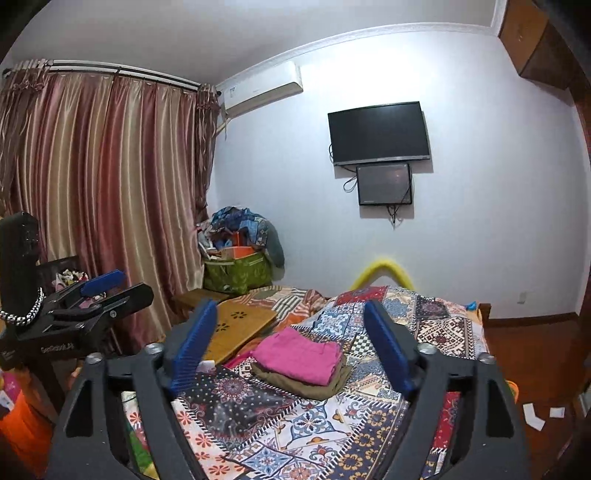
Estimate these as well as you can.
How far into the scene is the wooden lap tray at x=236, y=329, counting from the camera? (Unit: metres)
~0.951 metres.
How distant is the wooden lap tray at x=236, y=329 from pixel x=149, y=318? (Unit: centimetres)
~102.6 centimetres.
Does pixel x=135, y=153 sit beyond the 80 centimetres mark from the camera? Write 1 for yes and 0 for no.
1
